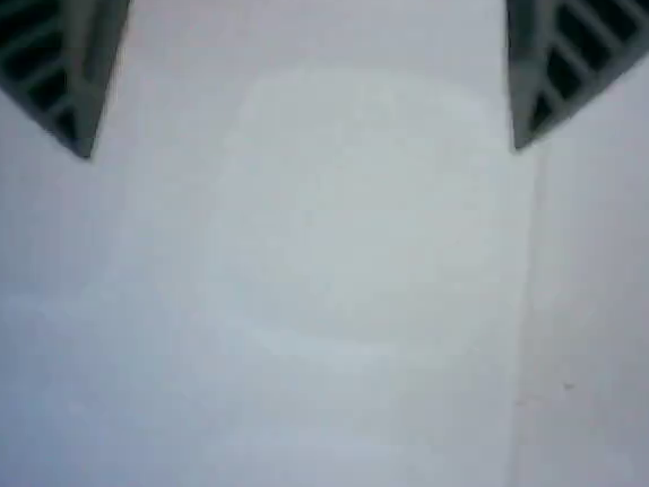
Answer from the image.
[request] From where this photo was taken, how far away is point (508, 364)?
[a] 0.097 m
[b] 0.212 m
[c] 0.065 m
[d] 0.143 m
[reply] b
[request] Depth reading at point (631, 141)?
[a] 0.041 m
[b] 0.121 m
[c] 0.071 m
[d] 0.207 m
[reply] d
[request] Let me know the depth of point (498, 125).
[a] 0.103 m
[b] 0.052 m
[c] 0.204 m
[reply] c
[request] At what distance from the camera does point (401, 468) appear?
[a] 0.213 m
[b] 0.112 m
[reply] a
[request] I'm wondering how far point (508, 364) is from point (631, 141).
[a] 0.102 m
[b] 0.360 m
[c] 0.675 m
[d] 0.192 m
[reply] a
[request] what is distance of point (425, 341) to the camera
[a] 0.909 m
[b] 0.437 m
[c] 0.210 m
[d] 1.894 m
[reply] c
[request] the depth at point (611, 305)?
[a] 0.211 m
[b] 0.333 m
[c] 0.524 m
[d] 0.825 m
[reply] a
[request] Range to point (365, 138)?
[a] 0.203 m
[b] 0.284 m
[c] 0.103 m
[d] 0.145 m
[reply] a
